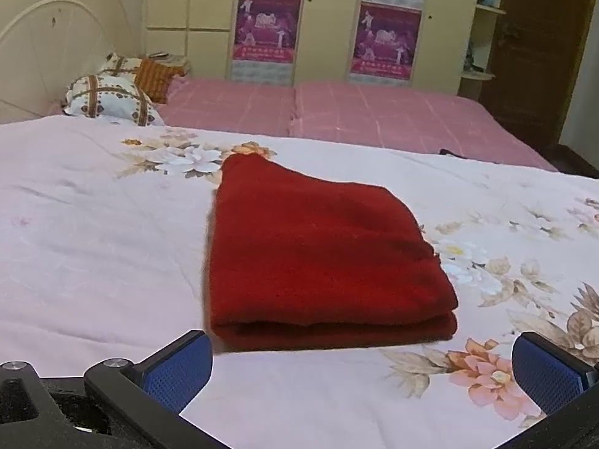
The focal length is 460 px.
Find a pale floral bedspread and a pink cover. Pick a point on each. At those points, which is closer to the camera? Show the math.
Pale floral bedspread: pixel (47, 242), depth: about 41.0 cm
Pink cover: pixel (410, 120), depth: about 182.6 cm
Comparison: 41.0 < 182.6
Answer: pale floral bedspread
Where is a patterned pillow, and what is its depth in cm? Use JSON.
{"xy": [94, 95], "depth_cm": 134.2}
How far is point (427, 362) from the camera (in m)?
0.376
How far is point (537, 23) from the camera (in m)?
3.108
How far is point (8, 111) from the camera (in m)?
1.135
